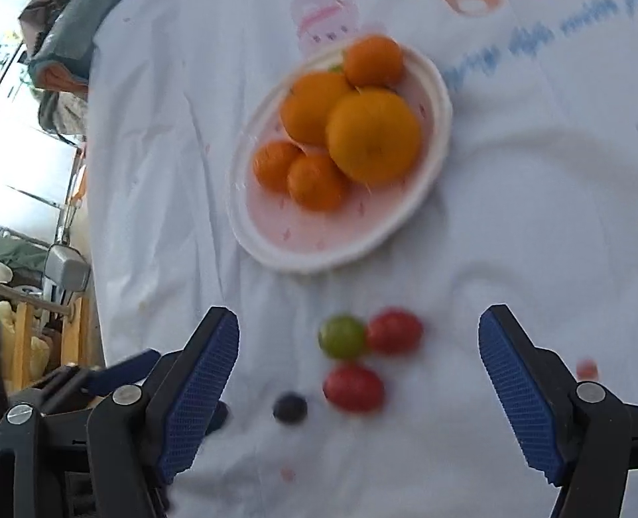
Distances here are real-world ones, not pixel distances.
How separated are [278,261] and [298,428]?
118 mm

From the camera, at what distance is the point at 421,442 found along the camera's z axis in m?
0.213

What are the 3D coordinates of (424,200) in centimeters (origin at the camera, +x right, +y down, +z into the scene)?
(6.7, -3.7, 25.0)

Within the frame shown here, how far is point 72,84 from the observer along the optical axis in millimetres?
487

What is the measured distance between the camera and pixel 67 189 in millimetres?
2351

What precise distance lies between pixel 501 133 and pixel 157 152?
1.308 ft

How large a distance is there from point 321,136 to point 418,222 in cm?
9.9

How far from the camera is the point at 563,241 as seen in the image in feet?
0.618

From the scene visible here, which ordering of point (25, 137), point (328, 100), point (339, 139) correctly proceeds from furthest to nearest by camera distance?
point (25, 137) > point (328, 100) > point (339, 139)

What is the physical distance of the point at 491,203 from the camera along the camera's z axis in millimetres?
220

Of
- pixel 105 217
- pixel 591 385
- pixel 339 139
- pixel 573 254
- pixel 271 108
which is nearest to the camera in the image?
pixel 591 385

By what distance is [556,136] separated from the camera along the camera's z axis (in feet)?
0.653

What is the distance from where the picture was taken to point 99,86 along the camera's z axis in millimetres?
487

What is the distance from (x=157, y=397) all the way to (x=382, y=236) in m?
0.185

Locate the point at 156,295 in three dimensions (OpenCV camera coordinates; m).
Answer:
(-0.157, 0.038, 0.375)

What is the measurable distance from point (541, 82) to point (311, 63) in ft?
0.669

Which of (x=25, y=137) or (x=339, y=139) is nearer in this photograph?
(x=339, y=139)

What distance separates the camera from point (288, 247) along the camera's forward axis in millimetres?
306

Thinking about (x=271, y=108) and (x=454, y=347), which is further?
(x=271, y=108)

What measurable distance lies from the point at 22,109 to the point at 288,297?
282.2 centimetres

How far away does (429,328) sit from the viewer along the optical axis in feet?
0.759

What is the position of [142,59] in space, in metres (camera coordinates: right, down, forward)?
(-0.259, -0.273, 0.493)
